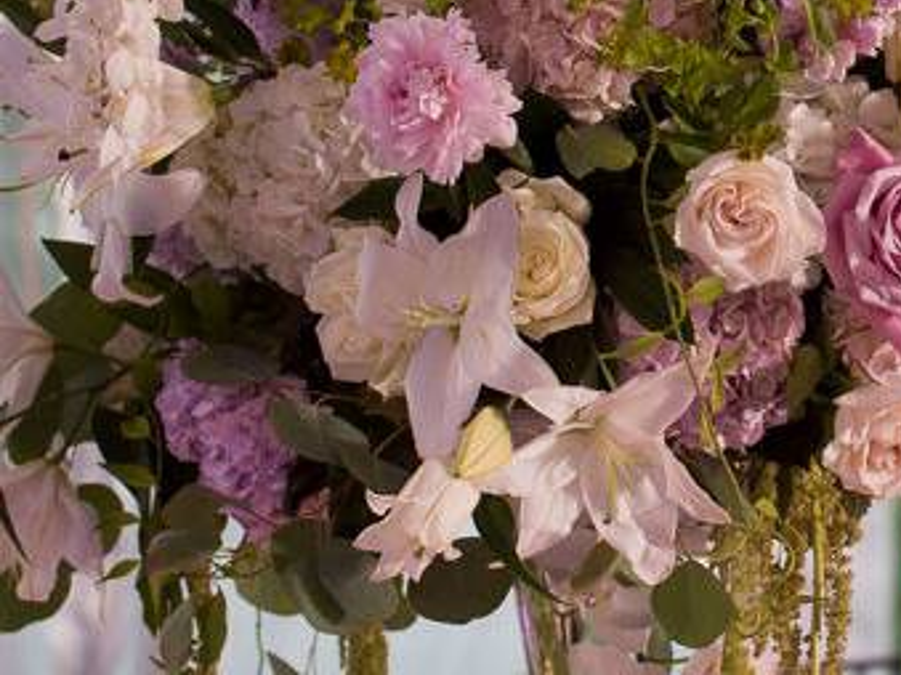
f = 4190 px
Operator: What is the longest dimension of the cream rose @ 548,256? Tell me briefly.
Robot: 6 centimeters or so.
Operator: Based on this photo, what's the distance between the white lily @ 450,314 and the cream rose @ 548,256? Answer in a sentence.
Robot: I get 5 centimeters.
